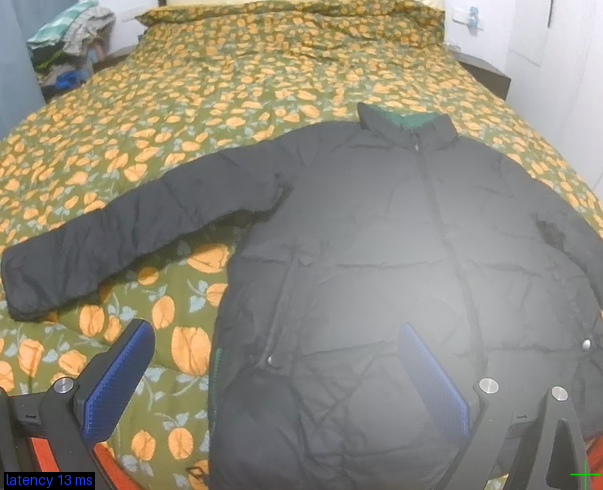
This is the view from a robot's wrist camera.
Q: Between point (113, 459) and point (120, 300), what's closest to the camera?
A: point (113, 459)
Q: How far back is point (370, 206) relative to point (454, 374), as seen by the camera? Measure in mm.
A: ~313 mm
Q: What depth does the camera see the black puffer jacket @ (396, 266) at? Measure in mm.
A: ~311 mm
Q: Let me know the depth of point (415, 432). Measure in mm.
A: ~190 mm
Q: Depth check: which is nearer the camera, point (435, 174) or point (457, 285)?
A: point (457, 285)
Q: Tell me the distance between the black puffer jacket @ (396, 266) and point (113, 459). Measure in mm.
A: ~355 mm
